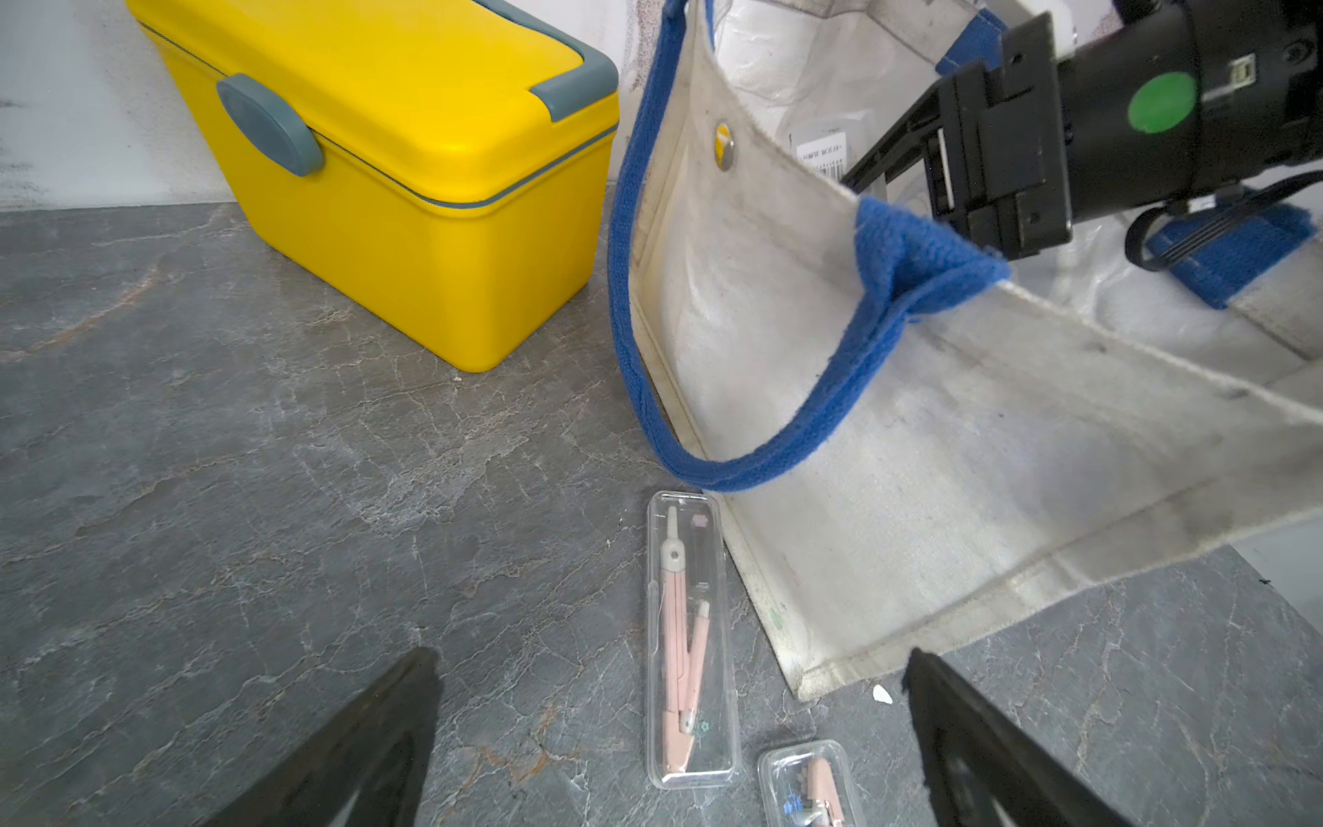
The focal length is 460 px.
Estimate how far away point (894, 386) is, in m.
0.149
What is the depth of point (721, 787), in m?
0.224
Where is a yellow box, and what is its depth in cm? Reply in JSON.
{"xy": [429, 118], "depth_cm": 19.8}
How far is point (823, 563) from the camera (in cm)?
20.9
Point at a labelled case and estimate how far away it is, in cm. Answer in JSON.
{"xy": [691, 716], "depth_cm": 23.0}
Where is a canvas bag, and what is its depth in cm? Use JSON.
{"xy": [1040, 457], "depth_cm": 12.8}
